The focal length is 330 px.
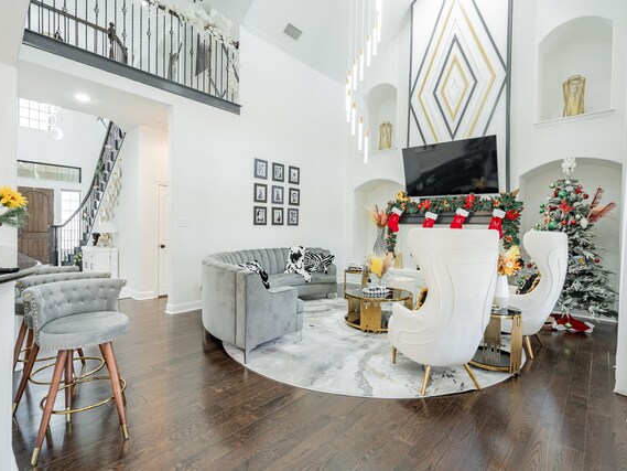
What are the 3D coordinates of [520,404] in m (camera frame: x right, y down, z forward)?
(1.57, 1.27, 2.44)

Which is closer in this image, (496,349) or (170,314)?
(496,349)

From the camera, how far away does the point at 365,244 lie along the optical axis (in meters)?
8.35

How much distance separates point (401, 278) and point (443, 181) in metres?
2.36

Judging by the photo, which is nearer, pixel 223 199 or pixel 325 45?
pixel 223 199

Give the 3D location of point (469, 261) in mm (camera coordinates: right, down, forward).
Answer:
(1150, 194, 2383)

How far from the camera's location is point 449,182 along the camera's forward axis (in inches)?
243

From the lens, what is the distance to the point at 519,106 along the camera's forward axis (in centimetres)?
553

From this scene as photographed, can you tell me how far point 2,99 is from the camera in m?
2.47

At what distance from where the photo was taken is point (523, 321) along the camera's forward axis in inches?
132

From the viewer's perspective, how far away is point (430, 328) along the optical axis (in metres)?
2.56

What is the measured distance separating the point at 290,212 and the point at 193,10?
373 cm

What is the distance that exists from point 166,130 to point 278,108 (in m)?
2.11

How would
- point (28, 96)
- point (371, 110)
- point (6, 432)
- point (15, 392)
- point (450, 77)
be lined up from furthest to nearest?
point (371, 110), point (450, 77), point (28, 96), point (15, 392), point (6, 432)

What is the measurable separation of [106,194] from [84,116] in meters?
5.25

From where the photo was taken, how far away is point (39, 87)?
4459mm

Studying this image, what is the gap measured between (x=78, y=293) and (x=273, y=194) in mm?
4538

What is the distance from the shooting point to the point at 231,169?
5.86m

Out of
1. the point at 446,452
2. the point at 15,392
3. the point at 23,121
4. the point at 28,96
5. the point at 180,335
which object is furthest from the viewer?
the point at 23,121

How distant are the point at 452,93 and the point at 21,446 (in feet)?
23.9

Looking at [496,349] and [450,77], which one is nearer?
[496,349]

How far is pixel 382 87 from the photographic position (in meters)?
7.52

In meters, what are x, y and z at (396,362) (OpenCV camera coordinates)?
(0.80, 1.22, 3.17)
